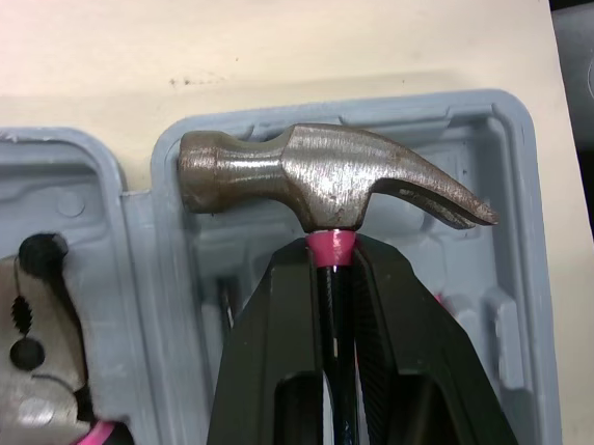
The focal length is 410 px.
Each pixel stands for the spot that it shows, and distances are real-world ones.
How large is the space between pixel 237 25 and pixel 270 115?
1.68 inches

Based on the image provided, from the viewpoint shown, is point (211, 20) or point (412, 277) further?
point (211, 20)

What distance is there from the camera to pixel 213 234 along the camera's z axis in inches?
5.21

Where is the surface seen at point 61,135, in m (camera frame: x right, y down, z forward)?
(-0.071, -0.026, 0.122)

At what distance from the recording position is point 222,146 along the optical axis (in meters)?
0.092

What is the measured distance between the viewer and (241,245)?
0.439 feet

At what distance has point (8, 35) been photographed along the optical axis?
0.137m

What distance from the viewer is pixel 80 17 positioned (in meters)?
0.139

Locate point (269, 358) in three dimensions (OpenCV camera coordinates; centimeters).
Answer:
(-0.4, 2.0, 6.1)

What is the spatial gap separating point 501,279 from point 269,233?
85 mm

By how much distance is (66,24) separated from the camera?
138 mm

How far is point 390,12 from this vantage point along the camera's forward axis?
14.6 centimetres

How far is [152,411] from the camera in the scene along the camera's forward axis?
0.429 feet

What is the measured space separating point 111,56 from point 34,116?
34 mm

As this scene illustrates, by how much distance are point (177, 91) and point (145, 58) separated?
0.016 meters

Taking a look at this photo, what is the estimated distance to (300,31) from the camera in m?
0.144

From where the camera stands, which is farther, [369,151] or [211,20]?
[211,20]

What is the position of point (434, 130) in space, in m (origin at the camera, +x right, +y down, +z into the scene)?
(0.046, -0.031, 0.134)

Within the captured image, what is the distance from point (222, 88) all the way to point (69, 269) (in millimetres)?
79

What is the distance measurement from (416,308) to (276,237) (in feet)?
0.233
